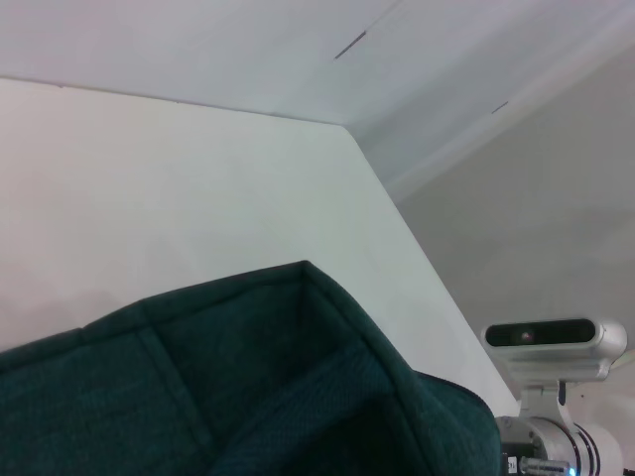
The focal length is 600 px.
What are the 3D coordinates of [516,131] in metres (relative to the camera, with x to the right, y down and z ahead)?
(0.479, -0.256, 1.420)

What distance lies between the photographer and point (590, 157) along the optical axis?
1.38m

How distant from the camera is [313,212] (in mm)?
678

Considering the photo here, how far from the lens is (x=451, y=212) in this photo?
4.978 ft

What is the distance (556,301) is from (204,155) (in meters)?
1.16

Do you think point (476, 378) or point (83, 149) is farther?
point (476, 378)

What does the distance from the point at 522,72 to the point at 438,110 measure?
0.18 m

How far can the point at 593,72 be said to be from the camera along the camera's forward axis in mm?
1332

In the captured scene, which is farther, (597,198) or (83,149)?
(597,198)

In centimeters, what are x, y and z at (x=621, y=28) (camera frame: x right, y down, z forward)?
(57.0, -39.1, 111.9)

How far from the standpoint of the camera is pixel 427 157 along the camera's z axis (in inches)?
51.97

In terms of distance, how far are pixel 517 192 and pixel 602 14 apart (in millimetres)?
530

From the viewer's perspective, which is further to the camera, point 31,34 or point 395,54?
point 395,54

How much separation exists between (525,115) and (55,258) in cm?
123.0

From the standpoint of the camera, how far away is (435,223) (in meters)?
1.54

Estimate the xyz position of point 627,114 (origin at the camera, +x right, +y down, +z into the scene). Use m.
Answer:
(0.689, -0.276, 1.330)

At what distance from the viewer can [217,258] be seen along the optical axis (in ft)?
1.65

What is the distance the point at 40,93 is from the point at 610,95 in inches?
49.21

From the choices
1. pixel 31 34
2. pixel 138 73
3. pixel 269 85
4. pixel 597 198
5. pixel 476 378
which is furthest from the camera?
pixel 597 198

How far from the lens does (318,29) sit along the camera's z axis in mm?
574

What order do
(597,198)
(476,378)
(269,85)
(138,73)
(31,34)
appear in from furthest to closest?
1. (597,198)
2. (476,378)
3. (269,85)
4. (138,73)
5. (31,34)

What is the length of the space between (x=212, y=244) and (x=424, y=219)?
43.52 inches

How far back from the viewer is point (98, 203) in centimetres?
43.2
